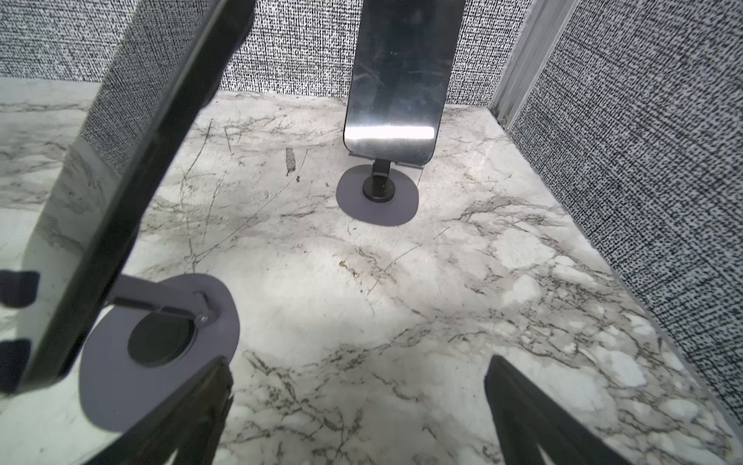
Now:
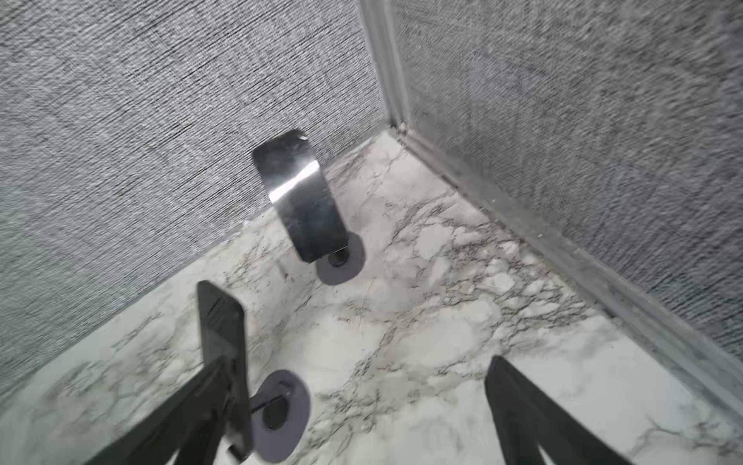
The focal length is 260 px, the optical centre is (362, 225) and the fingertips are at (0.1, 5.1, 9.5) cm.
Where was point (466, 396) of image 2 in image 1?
out of view
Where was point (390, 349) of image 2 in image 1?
[408, 357]
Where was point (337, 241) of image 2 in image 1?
[407, 150]
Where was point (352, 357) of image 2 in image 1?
[339, 332]
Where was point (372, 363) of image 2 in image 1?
[369, 361]
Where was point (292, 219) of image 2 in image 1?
[373, 71]
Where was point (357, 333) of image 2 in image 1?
[363, 301]
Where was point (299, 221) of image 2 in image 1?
[379, 81]
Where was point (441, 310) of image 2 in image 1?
[514, 350]
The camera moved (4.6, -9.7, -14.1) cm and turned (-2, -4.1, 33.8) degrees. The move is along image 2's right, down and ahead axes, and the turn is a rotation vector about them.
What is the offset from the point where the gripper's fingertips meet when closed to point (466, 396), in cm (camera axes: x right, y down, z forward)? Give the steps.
Same point in image 1: out of view, so can't triangulate
Depth ≈ 26.2 cm
Right of the camera ≈ 10.6 cm
Down from the camera ≈ 16.1 cm
From the fingertips = (right, down, depth) - fingertips = (10.6, 16.1, 26.2) - (0.1, 5.1, 9.5) = (10.5, 11.0, 16.7) cm
Between the fingers? no
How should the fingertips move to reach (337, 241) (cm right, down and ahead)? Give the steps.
Same point in image 1: (407, 150)
Lens distortion: small
Without the rotation = (407, 150) rotated by (2, 4.1, -33.8) degrees = (373, 122)
Disparity in y = 122 - 241 = -119 px
Pixels from centre = 122 - 225 = -103 px
Depth = (focal length · move down - pixels from centre · move ahead) / disparity = (260 · (-9.7) - (-103) · (-14.1)) / (-119) = (-2522 - 1452.3) / (-119) = -3974.3 / (-119) = 33.4 cm
Right of the camera ≈ -3.2 cm
Down from the camera ≈ 1.9 cm
From the fingertips = (right, down, depth) - fingertips = (-3.2, 1.9, 33.4) - (0.1, 5.1, 9.5) = (-3.3, -3.2, 23.9) cm
Between the fingers? no
